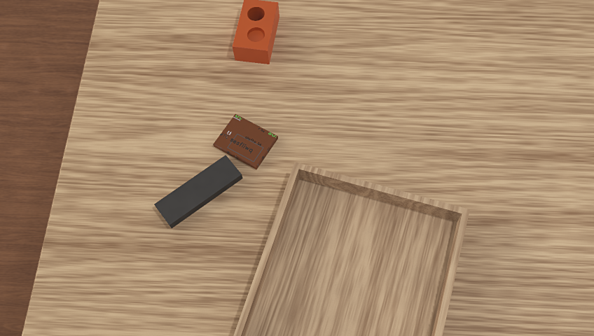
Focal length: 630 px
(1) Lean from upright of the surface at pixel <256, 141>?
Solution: 90 degrees
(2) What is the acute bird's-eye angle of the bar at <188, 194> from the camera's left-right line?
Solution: 38 degrees
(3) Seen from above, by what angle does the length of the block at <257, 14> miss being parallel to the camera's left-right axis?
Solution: 81 degrees
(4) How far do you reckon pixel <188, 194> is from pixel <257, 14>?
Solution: 22.0 cm
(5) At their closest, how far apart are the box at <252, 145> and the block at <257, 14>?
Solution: 6.8 cm
